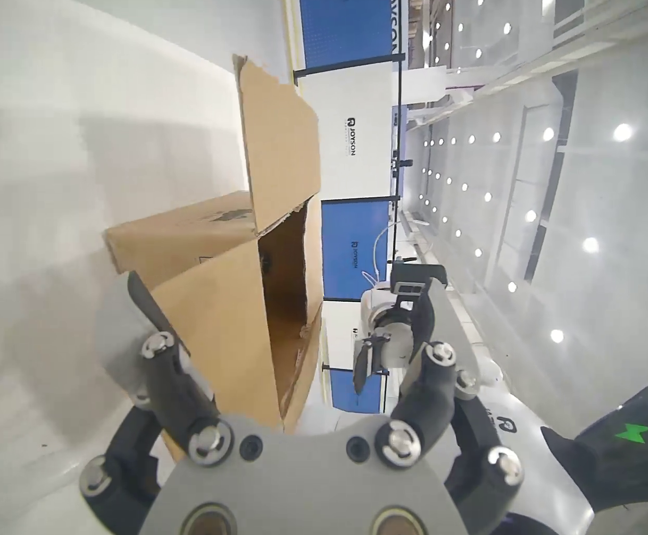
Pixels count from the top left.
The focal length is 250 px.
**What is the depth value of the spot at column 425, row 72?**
495.7 centimeters

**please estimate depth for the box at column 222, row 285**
17.0 centimeters

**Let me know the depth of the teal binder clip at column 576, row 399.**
Not in frame

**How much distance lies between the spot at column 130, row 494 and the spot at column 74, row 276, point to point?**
22.1 centimeters

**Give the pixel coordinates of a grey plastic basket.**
Not found

